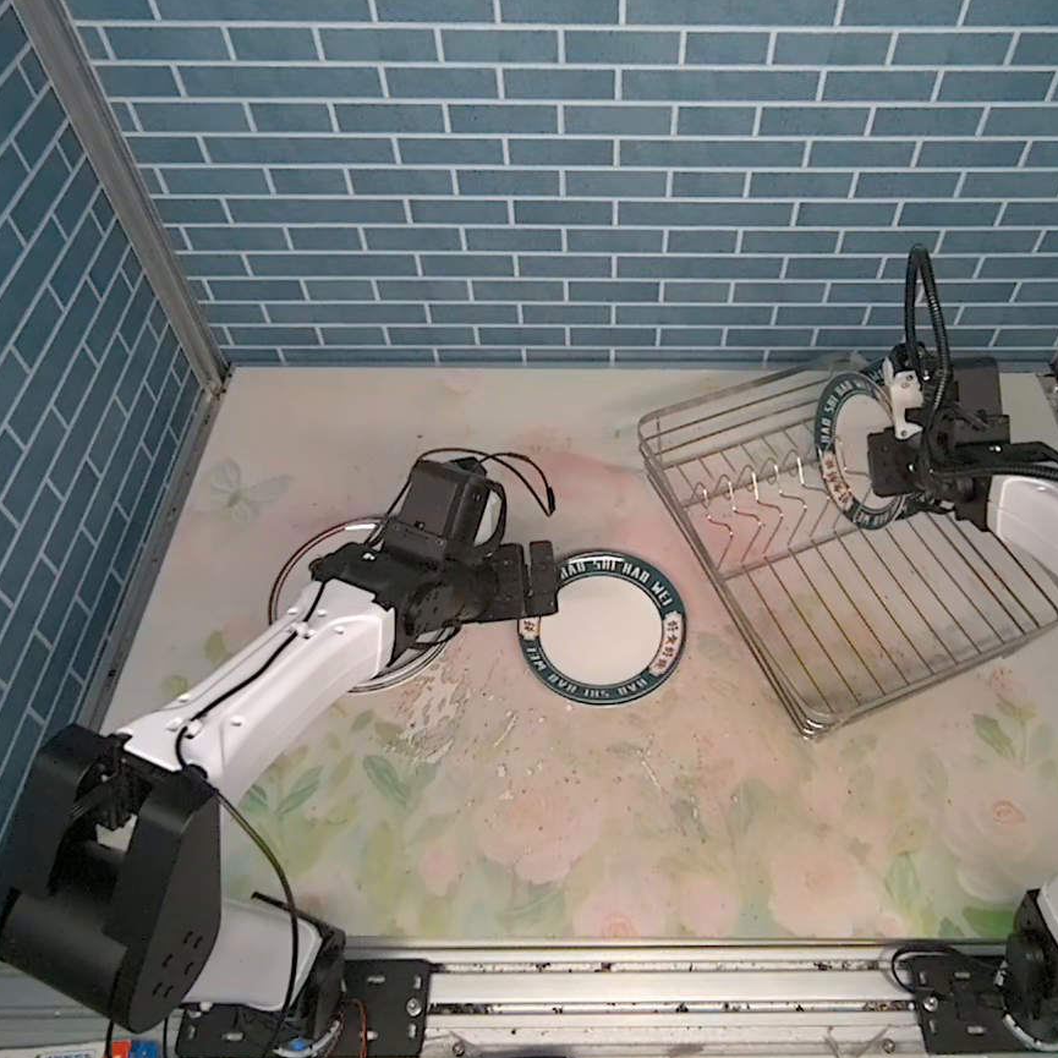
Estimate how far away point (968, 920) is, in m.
0.806
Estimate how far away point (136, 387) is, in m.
1.092
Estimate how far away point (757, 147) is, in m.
1.012
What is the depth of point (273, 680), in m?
0.512
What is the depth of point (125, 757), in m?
0.453
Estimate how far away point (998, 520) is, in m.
0.686
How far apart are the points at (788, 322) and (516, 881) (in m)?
0.764
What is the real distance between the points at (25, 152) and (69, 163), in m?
0.077
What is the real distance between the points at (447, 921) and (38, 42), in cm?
92.4
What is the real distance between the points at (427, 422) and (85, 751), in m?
0.764
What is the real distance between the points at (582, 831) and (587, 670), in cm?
15.5
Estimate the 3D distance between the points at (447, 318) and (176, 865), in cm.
87.9
